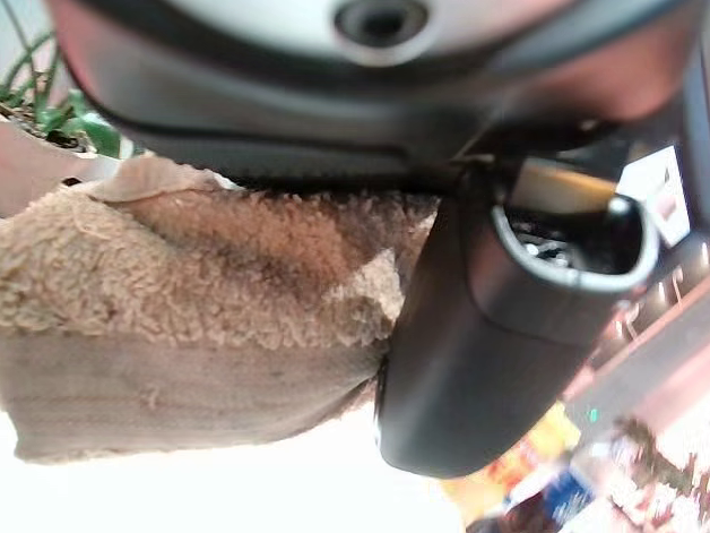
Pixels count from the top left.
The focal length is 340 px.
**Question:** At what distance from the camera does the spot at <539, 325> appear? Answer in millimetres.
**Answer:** 61 millimetres

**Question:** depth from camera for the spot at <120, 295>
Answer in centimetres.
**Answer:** 8.5 centimetres

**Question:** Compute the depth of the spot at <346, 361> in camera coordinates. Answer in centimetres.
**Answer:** 9.0 centimetres

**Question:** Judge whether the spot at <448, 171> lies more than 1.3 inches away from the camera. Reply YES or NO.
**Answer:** YES

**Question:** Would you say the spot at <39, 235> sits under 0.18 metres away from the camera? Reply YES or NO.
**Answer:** YES

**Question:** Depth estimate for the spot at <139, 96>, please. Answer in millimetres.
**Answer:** 56 millimetres

